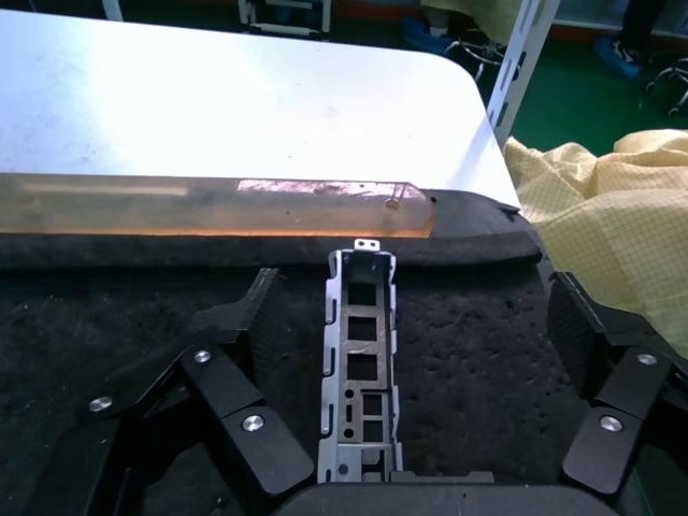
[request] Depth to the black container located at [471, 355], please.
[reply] It's 24 cm away.
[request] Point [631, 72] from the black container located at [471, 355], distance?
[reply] 248 cm
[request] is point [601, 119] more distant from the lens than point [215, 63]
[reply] Yes.
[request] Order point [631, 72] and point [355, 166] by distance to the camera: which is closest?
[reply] Looks like point [355, 166].
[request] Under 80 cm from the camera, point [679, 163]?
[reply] Yes.
